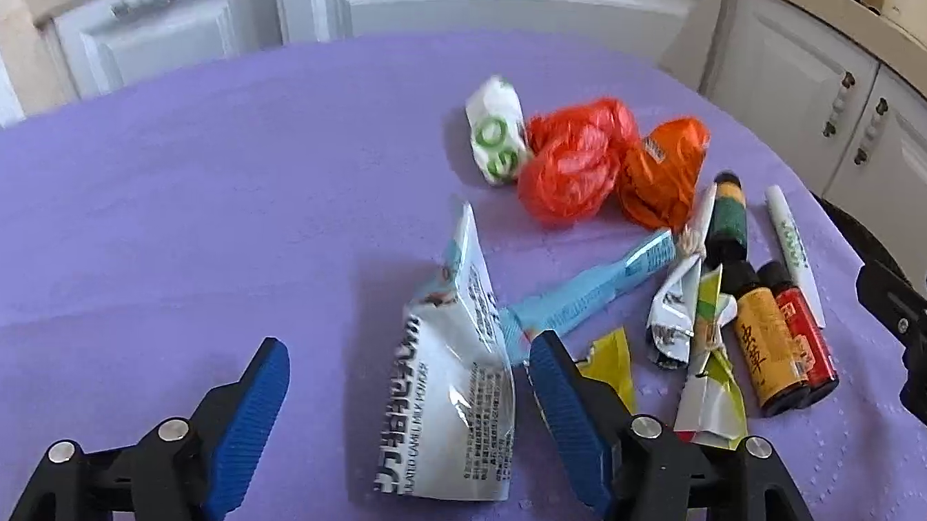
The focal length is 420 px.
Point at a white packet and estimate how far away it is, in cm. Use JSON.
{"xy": [446, 441], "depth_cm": 10.7}
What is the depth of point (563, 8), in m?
0.543
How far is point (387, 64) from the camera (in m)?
0.330
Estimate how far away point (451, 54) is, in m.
0.342
